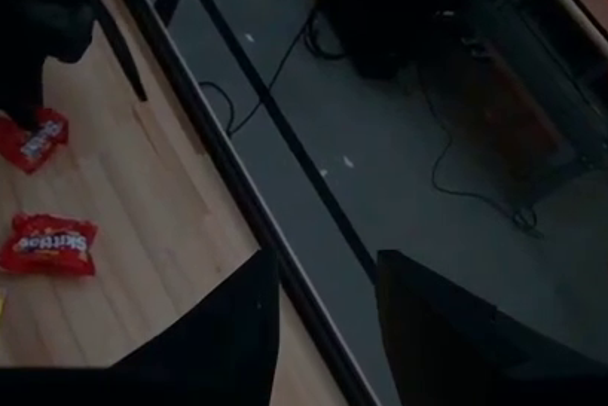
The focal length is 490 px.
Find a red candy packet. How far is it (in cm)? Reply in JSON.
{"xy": [46, 249], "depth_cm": 42.7}
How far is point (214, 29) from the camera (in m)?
2.12
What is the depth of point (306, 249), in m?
1.76
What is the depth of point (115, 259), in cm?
47.2
